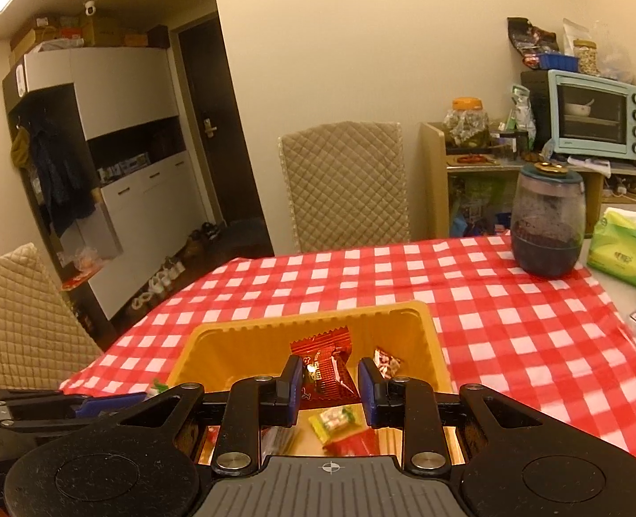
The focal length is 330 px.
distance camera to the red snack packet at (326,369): 13.1 centimetres.
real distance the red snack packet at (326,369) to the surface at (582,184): 47.4 centimetres.
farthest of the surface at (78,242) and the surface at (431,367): The surface at (78,242).
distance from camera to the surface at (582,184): 36.4 centimetres.
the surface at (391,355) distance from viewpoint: 34.3 centimetres.
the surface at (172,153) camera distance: 280.4 centimetres.
